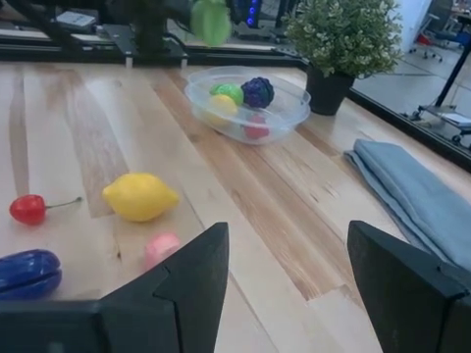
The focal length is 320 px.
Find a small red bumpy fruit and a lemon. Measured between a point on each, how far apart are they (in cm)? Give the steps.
Small red bumpy fruit: pixel (256, 132), depth: about 42.3 cm
Lemon: pixel (138, 196), depth: about 26.5 cm
Difference across the image: about 12.2 cm
Depth difference = 42.3 - 26.5 = 15.8 cm
Straight-line distance = sqrt(difference across the image^2 + depth difference^2) = sqrt(12.2^2 + 15.8^2) = 20.0 cm
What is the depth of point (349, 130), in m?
0.550
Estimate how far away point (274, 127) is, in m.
0.420
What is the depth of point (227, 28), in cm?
38.1
